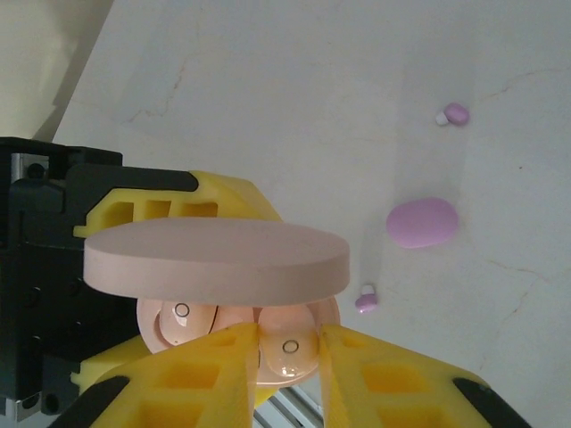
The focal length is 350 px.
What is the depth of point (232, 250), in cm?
7.0
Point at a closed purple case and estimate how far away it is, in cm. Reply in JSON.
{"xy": [421, 222], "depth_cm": 30.2}
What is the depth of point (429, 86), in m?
0.330
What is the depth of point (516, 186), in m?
0.295
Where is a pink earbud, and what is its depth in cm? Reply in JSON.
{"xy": [292, 352], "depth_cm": 8.8}
